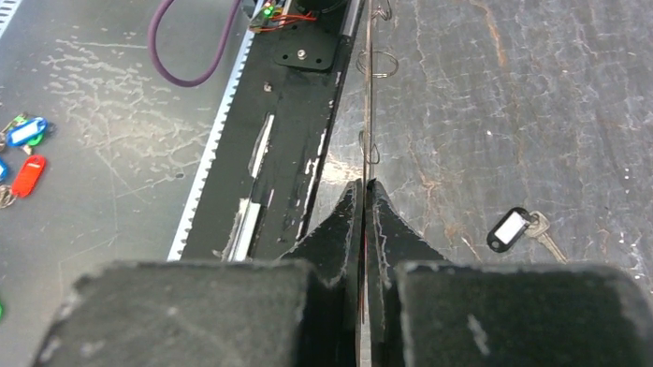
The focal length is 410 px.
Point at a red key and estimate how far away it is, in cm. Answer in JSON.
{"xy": [31, 170], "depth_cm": 44.7}
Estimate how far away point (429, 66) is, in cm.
44.1
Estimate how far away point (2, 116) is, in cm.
48.2
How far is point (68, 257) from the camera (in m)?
0.412
